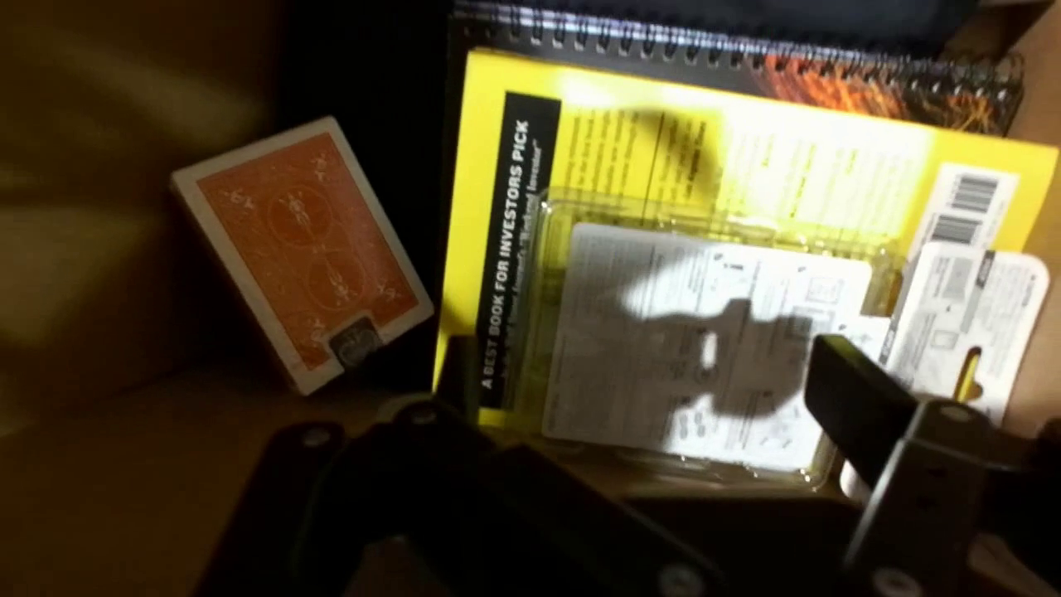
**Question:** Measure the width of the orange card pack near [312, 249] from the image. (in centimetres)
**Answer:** 6.8 centimetres.

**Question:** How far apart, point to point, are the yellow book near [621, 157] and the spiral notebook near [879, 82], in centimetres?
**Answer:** 10.1 centimetres.

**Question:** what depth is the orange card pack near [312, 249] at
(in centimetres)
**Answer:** 25.1 centimetres.

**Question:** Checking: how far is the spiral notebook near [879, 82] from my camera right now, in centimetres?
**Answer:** 22.8 centimetres.

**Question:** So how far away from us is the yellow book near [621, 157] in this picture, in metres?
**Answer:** 0.226 metres.

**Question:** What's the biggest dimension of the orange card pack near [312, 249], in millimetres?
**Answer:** 97 millimetres.

